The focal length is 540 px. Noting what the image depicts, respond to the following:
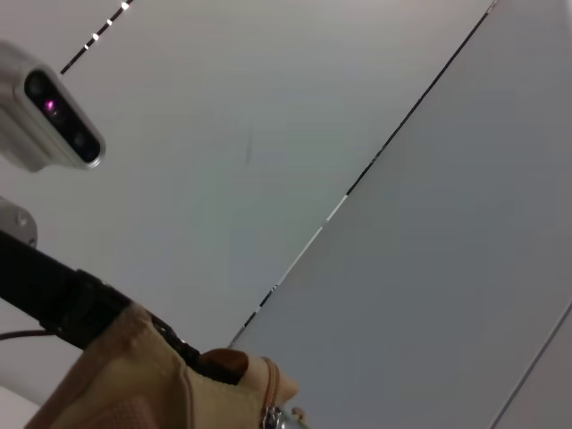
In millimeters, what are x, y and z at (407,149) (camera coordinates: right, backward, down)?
(162, -762, -93)

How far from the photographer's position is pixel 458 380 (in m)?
0.549

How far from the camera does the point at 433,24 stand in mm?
803

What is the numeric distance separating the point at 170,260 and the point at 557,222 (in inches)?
18.88

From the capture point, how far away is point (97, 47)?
658mm

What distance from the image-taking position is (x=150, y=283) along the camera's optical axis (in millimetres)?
736

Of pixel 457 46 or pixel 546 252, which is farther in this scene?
pixel 457 46

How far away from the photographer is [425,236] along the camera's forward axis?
0.666 meters

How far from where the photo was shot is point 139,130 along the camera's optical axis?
2.278 feet

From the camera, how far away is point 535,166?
25.00 inches

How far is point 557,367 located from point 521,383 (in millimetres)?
36

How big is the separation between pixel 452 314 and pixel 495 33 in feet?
1.418

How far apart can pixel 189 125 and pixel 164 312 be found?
25.8 cm

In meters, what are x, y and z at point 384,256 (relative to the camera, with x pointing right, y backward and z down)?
(0.117, -0.686, 0.052)

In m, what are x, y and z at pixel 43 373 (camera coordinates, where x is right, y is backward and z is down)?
(-0.315, -0.693, 0.200)

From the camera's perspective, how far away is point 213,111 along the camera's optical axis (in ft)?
2.367

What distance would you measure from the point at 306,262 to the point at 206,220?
151 mm

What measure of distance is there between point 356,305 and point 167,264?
262 millimetres

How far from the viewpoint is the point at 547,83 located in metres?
0.689
